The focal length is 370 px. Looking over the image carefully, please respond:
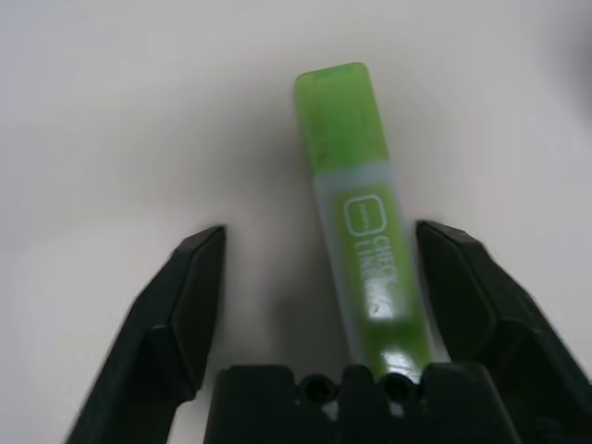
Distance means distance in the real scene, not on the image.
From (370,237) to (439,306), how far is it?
0.093ft

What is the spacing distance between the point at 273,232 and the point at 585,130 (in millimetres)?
109

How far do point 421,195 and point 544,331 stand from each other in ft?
0.196

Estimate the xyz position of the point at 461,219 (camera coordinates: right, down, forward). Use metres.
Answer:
(0.055, -0.001, 0.121)

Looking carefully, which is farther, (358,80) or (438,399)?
(358,80)

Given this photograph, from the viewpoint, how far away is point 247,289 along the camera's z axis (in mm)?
122

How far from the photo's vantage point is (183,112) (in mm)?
129

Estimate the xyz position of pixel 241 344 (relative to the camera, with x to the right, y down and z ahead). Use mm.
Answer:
(-18, 41, 120)

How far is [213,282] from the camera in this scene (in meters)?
0.108

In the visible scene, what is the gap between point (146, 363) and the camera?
0.075 metres

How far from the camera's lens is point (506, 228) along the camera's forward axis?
0.119 metres

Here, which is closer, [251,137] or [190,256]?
[190,256]

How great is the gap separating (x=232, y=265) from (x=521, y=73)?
118 millimetres

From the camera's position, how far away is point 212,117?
0.421ft

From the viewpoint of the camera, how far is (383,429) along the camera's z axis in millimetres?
56

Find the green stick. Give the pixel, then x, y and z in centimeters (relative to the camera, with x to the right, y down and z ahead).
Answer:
(362,213), at (2.0, -0.2, 11.1)

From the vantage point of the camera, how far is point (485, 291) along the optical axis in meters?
0.082

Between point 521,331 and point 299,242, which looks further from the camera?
point 299,242
